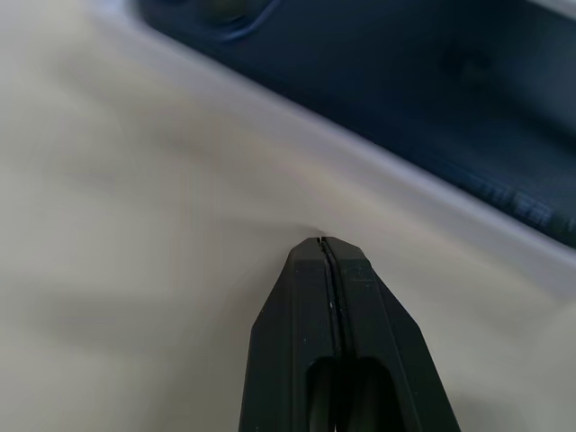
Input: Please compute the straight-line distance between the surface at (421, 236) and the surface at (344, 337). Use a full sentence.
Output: A straight line from the surface at (421, 236) to the surface at (344, 337) would be 4.8 centimetres long.
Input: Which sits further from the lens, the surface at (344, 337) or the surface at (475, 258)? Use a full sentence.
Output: As for the surface at (475, 258) and the surface at (344, 337), the farther away is the surface at (475, 258).
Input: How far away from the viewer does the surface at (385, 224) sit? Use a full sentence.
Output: In this image, the depth of the surface at (385, 224) is roughly 10.0 centimetres.
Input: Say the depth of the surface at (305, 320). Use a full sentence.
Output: From the lens, the surface at (305, 320) is about 6.3 centimetres away.
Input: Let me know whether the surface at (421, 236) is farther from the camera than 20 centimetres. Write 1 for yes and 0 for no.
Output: 0
